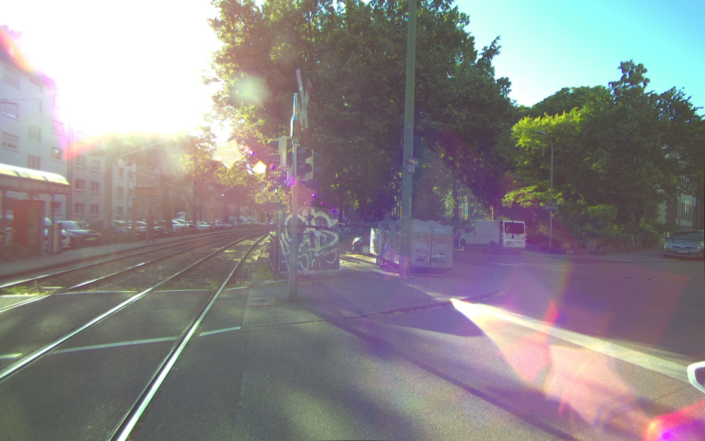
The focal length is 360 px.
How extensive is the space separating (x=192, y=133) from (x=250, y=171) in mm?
25429

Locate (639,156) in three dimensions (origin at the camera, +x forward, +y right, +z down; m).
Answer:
(31.32, 24.64, -5.58)

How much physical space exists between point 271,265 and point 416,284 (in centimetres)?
448

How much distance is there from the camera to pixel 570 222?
22829 millimetres

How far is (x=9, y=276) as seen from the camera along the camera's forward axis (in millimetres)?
7973

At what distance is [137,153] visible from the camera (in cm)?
3400

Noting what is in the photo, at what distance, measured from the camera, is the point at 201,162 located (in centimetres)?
4128

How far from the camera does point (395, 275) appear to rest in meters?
9.53

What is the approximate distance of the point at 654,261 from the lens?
1607 cm

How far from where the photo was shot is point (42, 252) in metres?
12.5

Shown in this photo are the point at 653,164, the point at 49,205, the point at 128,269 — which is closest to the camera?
the point at 128,269

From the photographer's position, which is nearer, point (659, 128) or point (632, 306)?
point (632, 306)

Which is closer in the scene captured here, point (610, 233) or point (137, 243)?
point (137, 243)

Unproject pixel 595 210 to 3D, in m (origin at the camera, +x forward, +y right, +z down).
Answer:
(26.20, 17.41, -0.92)

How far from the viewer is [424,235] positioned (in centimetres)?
1052

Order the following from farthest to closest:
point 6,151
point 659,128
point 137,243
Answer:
point 6,151 > point 659,128 > point 137,243

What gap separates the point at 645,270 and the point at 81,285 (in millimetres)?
16033

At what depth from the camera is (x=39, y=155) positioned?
3671 centimetres

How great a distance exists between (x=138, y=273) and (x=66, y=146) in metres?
41.4

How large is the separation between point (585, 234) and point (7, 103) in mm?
47798

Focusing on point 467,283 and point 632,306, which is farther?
point 467,283

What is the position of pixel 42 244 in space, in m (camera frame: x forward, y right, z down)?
(13.83, -11.96, 0.77)

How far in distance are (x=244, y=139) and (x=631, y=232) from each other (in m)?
28.8
